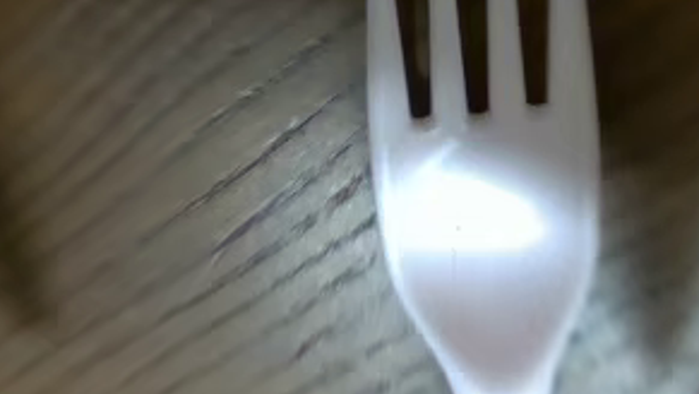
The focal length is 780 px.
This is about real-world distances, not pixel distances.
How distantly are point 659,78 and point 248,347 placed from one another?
6.2 centimetres

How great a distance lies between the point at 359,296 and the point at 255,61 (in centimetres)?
3.4

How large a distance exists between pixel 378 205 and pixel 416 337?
22mm

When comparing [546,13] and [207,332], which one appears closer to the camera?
[546,13]

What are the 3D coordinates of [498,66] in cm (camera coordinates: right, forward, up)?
(1.6, 8.3, 1.4)

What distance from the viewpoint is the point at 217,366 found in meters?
0.109

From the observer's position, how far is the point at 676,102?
0.085 m

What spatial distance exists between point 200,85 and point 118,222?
0.022 metres

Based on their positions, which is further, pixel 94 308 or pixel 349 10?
pixel 94 308

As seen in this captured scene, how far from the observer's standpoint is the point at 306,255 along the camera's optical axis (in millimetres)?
99

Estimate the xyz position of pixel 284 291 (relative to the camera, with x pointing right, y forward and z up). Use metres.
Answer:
(-0.008, 0.102, -0.012)

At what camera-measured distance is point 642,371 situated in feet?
0.341

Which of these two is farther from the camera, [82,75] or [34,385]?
[34,385]

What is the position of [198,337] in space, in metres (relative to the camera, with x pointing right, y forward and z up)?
(-0.021, 0.107, -0.019)

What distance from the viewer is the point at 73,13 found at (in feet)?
0.279

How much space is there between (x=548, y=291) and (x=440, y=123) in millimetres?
25

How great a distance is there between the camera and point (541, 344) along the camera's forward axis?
0.097 metres

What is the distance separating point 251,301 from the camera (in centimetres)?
10.3

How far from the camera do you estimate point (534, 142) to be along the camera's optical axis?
0.085 metres

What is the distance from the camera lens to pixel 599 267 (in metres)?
0.097

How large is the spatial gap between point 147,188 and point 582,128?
0.169ft
